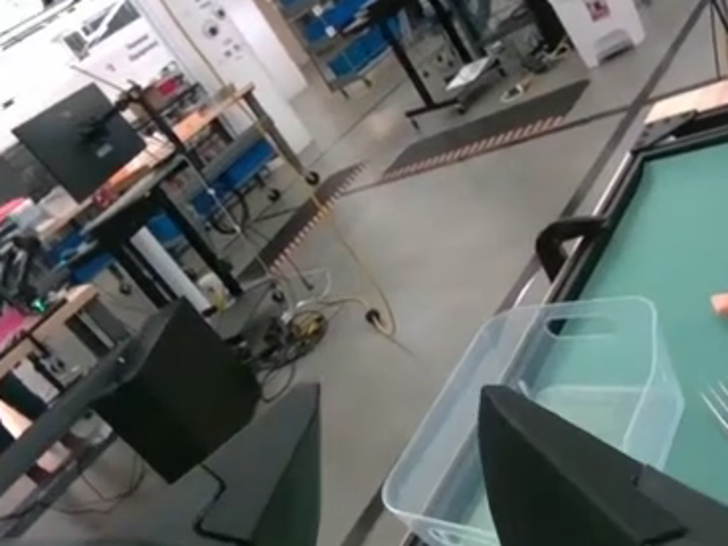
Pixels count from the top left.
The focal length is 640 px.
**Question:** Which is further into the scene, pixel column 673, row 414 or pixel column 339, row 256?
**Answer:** pixel column 339, row 256

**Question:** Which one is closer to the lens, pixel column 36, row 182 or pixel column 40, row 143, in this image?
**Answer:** pixel column 40, row 143

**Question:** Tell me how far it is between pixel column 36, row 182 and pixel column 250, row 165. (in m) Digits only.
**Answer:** 1.63

